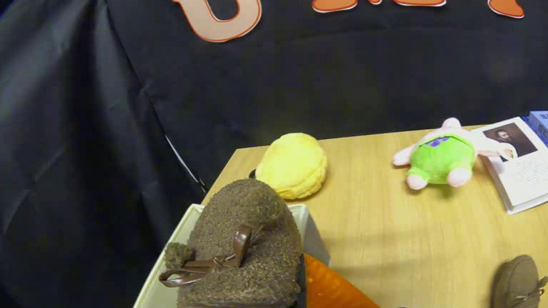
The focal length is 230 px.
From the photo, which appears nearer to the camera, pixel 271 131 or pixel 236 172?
pixel 236 172

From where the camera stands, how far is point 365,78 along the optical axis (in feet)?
1.880

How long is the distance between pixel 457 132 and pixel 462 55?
0.318m

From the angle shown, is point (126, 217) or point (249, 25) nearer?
point (249, 25)

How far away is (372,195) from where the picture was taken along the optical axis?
440mm

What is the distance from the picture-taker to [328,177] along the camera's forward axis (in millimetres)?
529

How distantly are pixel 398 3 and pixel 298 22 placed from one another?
0.273m

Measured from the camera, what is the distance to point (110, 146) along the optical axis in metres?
0.652

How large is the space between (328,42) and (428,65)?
0.920 ft

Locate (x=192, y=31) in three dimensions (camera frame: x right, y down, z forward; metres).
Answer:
(-0.273, -0.455, 0.632)

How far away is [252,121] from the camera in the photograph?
0.805 meters

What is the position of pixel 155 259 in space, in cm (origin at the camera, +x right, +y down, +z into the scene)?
(-46.7, 46.1, 73.3)

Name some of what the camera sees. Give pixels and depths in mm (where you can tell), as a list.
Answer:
- cream open storage box (154, 303): 204 mm
- fuzzy brown bow-tied shoe (246, 249)
- wooden table (421, 242): 311 mm

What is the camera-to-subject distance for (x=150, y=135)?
0.763 meters

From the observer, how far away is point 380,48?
0.502 m

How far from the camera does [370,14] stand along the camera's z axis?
44.9 cm

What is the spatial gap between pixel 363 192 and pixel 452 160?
19.9 cm

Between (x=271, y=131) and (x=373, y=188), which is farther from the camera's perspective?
(x=271, y=131)
